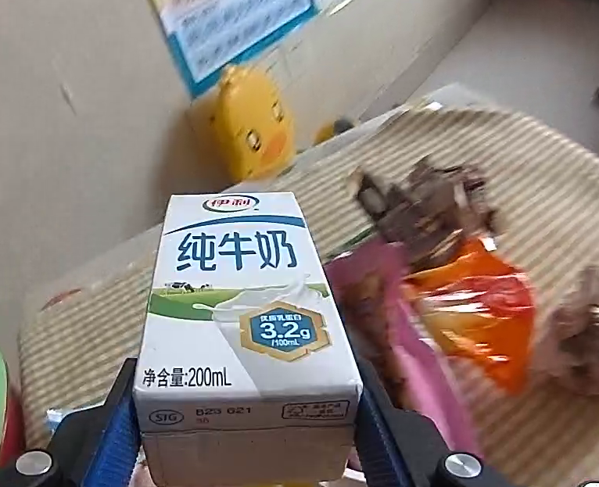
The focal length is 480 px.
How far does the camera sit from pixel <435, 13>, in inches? 56.6 in
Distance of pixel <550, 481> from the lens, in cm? 21.6 cm
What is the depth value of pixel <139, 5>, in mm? 633 mm
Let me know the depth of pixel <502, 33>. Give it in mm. 1645 mm
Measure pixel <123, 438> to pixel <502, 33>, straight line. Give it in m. 1.972 m
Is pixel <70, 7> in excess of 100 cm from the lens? no
